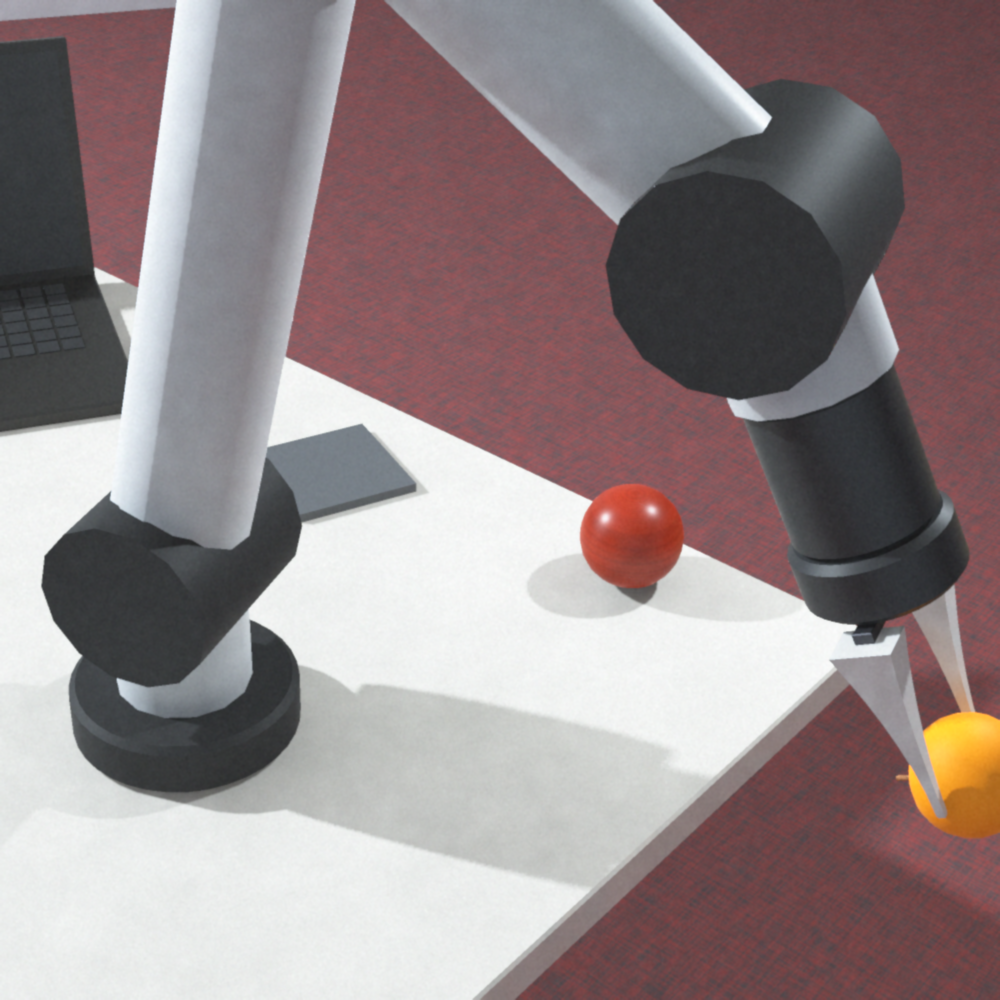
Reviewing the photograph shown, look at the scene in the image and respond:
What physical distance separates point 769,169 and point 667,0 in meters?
4.13

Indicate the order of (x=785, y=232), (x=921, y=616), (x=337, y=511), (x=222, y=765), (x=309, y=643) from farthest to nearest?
(x=337, y=511) → (x=309, y=643) → (x=222, y=765) → (x=921, y=616) → (x=785, y=232)

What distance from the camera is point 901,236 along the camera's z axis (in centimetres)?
361.7

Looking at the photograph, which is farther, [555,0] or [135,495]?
[135,495]

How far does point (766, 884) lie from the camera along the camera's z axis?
2.17m

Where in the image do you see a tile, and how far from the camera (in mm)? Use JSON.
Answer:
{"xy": [339, 471], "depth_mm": 1332}

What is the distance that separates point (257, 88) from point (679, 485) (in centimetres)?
207.7

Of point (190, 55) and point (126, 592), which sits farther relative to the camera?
point (126, 592)

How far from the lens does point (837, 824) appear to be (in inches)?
88.76

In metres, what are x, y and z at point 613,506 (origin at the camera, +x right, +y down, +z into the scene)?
(0.073, 0.004, 1.205)

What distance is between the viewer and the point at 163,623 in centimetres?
99.8

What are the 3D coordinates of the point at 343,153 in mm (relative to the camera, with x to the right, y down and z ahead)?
(-324, -717, 3856)

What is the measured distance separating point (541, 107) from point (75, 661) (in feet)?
1.78

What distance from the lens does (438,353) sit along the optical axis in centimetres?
317.6

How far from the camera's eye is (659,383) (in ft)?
10.23

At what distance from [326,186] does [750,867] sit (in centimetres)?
196.7

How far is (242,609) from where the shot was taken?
40.70 inches

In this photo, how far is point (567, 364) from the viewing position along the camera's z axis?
3160 millimetres
